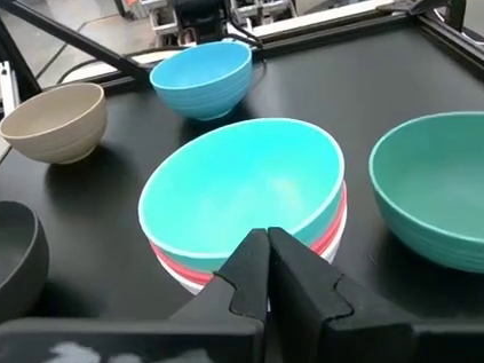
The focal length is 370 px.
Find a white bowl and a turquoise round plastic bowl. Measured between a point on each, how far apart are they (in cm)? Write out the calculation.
White bowl: at (48, 116), depth ≈ 58.2 cm
Turquoise round plastic bowl: at (219, 87), depth ≈ 49.0 cm
Gap across the image ≈ 27.3 cm
Depth gap = 58.2 − 49.0 = 9.2 cm
Distance = √(gap across the image² + depth gap²) = √(27.3² + 9.2²) = 28.8 cm
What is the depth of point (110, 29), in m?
3.848
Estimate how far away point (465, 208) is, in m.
0.323
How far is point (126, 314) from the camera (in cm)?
33.0
